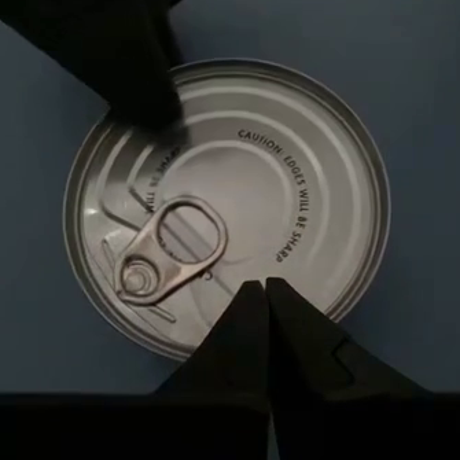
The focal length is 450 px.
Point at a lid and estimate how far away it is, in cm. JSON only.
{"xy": [224, 202], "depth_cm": 13.4}
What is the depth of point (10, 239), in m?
0.154
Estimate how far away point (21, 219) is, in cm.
15.8
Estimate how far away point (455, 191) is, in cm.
13.9
